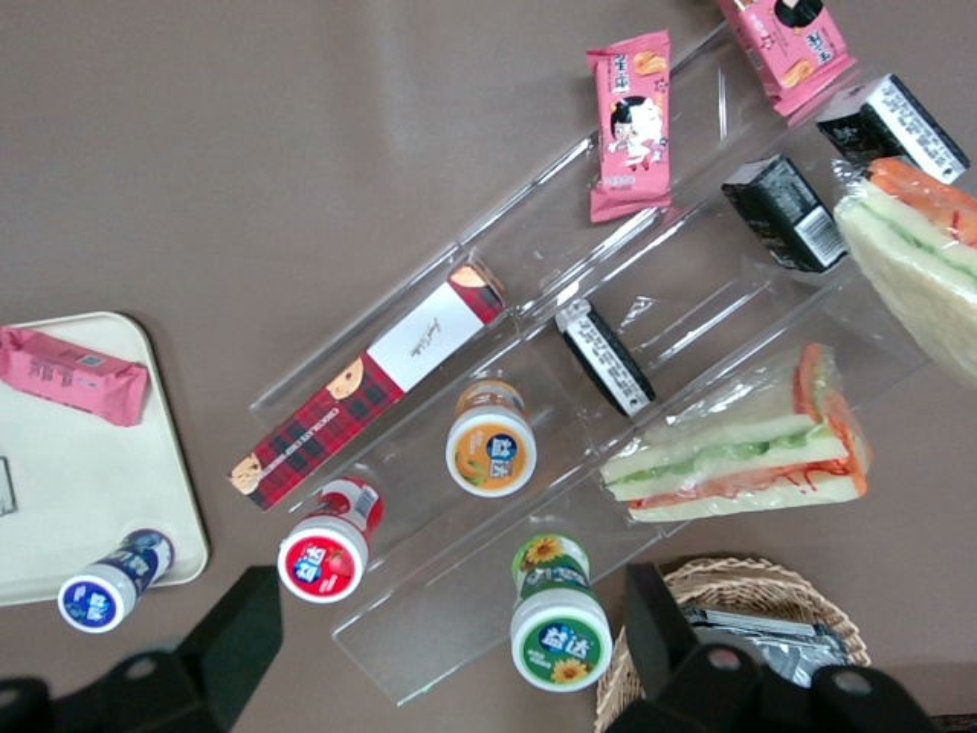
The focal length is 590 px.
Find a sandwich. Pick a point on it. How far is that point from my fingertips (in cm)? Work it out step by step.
Where the fingertips would meet: pixel (458, 569), depth ≈ 15.5 cm
Sandwich: pixel (771, 442), depth ≈ 27.8 cm
Ahead = object depth − fingertip depth = 27.8 − 15.5 = 12.3 cm
Right of the fingertips ≈ 14.1 cm
Down from the fingertips ≈ -1.8 cm
Distance = √(ahead² + right² + down²) = √(12.3² + 14.1² + (-1.8)²) = 18.8 cm
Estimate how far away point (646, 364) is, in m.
0.512
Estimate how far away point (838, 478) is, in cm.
26.1
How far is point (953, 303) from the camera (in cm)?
28.9
